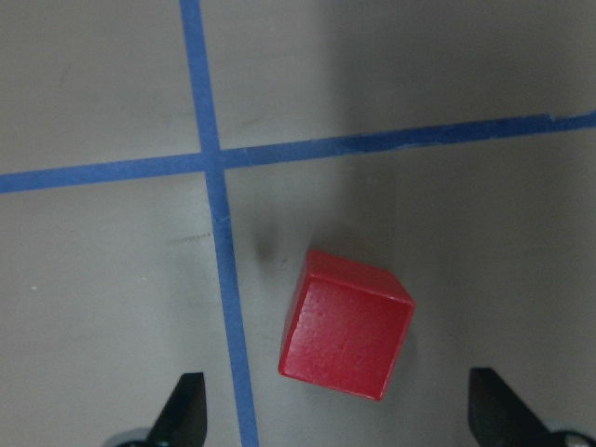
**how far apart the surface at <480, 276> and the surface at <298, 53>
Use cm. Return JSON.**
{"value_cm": 14.0}

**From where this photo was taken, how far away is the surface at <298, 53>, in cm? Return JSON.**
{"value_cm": 19.4}

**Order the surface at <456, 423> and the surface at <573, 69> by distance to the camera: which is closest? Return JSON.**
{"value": "surface at <573, 69>"}

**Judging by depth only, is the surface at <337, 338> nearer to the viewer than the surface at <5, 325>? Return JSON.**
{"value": true}

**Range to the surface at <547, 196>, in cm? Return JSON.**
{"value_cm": 21.1}

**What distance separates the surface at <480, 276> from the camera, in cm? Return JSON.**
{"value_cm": 21.8}

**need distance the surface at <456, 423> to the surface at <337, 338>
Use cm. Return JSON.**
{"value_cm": 10.9}

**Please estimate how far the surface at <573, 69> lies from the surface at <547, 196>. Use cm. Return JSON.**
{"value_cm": 6.0}

